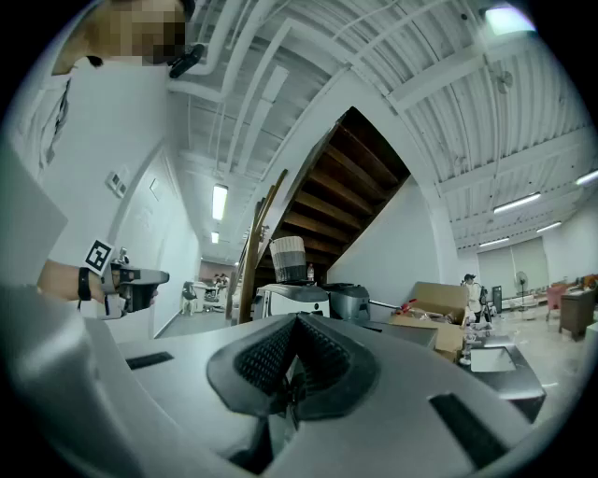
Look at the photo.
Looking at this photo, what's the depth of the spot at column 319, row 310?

1.10m

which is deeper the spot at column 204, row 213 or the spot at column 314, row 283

the spot at column 204, row 213

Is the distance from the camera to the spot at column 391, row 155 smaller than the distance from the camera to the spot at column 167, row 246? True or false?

true

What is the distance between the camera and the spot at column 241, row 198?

2.51m

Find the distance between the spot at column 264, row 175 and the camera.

1.67m

